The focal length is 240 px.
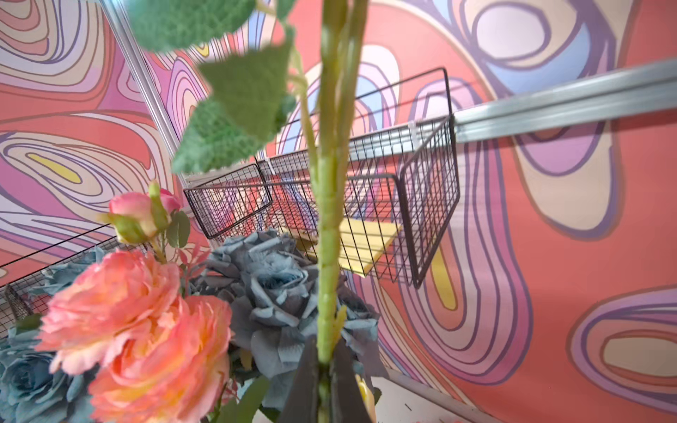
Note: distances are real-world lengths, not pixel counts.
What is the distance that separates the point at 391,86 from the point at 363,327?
28.8 centimetres

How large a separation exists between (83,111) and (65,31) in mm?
183

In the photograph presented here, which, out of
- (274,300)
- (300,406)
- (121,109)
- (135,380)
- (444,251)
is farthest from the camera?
(121,109)

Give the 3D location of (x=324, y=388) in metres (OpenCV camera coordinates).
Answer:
(-0.001, 0.052, 0.074)

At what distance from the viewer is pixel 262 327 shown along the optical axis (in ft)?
0.58

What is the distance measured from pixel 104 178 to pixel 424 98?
0.81 meters

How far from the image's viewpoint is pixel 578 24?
0.21 metres

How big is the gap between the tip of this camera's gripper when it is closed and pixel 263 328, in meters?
0.10

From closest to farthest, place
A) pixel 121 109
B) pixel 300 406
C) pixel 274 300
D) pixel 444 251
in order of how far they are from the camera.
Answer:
pixel 300 406 → pixel 274 300 → pixel 444 251 → pixel 121 109

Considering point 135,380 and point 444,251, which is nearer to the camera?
point 135,380

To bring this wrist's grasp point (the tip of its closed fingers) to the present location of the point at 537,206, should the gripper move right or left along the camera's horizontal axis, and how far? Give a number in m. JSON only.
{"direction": "right", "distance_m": 0.239}

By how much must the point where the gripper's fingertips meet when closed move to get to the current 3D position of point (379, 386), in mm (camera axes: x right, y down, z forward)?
(108, 288, 394)

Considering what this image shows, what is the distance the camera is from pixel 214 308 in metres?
0.15

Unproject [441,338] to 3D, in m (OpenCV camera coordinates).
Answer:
(0.207, 0.215, 0.426)

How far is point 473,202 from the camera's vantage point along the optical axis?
0.31 meters

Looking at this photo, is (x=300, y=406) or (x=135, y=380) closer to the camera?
(x=300, y=406)

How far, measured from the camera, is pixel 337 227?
7.0cm

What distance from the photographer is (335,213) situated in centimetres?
6.8

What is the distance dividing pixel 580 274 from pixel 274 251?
339mm

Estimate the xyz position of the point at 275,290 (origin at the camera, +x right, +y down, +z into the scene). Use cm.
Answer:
(-3.8, 5.6, 17.6)

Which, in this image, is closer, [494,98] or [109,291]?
[109,291]

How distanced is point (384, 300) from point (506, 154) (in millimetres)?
328

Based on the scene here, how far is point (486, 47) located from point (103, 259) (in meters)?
0.37

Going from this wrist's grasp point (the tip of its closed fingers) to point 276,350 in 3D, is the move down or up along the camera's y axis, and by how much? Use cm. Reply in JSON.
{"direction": "down", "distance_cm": 3.9}

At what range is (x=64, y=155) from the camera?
58.6cm

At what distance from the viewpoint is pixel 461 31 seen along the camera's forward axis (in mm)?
258

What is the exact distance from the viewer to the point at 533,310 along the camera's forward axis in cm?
31.2
